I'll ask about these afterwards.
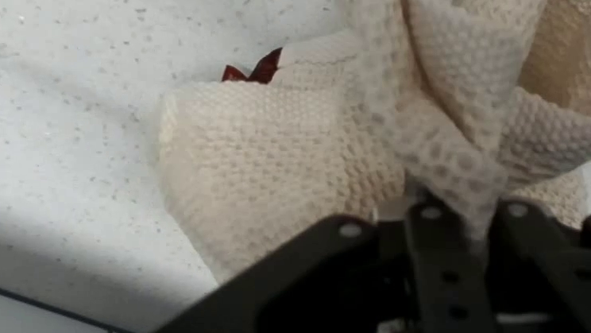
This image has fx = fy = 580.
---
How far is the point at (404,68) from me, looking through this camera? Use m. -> 0.135 meters.
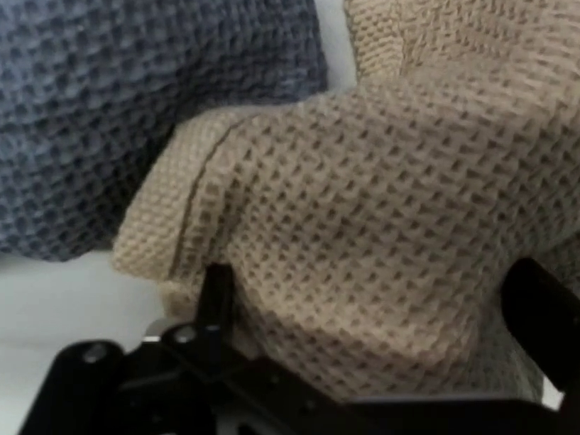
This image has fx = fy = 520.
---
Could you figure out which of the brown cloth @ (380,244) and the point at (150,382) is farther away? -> The brown cloth @ (380,244).
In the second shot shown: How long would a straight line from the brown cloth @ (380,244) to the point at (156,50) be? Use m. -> 0.073 meters.
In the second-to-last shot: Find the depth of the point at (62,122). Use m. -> 0.300 meters.
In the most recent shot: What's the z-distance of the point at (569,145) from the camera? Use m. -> 0.123 meters.
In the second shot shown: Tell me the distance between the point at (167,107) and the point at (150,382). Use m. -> 0.071 meters.
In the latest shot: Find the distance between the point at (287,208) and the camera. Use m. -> 0.129 meters.
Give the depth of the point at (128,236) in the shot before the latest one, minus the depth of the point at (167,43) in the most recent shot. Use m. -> 0.233 meters.
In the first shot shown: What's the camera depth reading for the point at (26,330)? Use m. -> 0.397 meters.
